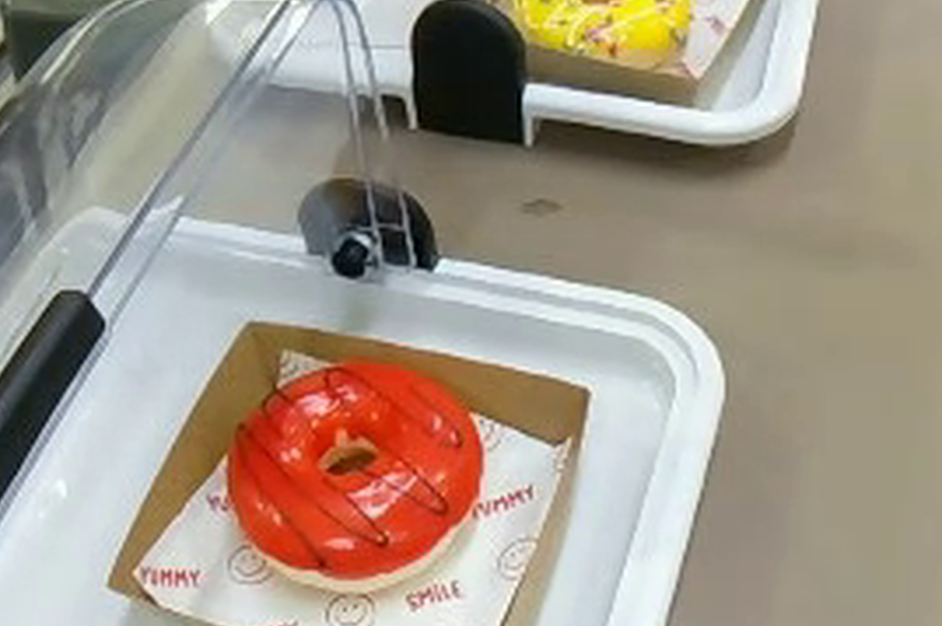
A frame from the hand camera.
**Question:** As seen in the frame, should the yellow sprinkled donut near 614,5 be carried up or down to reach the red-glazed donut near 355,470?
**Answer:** down

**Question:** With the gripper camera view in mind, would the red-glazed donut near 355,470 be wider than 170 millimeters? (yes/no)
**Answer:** No.

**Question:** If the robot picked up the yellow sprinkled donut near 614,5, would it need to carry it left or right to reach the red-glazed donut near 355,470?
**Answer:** left

